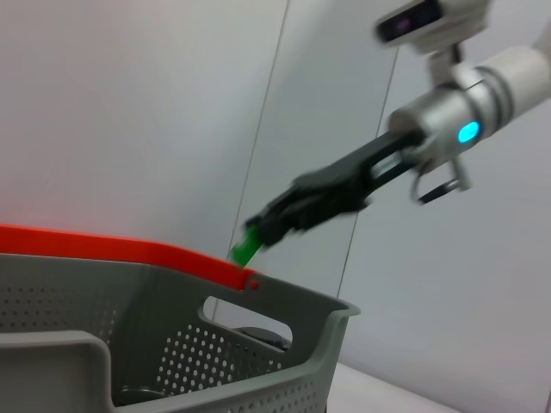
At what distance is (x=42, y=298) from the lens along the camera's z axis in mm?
462

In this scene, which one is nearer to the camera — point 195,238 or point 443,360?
point 195,238

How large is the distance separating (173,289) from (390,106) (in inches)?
22.87

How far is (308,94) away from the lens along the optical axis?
770mm

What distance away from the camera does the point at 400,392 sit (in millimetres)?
909

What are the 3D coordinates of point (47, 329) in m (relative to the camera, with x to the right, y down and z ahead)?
(-0.198, 0.107, 0.473)

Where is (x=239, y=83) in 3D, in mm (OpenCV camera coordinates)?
(-37, -155, 643)

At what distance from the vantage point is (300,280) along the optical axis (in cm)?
88.9

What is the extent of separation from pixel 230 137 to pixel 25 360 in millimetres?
491

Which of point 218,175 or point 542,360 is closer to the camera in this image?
point 218,175

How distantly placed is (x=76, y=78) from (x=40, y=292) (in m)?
0.19

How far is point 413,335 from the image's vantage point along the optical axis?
936 mm

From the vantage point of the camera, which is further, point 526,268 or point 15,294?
point 526,268

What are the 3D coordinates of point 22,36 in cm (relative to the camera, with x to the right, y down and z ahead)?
(-19.7, -13.9, 42.2)

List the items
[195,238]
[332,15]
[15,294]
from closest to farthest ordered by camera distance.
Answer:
[15,294], [195,238], [332,15]

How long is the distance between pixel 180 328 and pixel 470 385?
0.58 meters

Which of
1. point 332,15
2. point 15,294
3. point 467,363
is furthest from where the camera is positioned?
point 467,363

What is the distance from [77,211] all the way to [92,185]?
28 mm

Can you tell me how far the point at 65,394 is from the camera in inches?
7.95

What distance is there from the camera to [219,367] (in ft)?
1.68

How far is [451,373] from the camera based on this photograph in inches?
35.42

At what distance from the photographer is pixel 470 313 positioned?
892 millimetres

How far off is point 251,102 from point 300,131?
0.13m
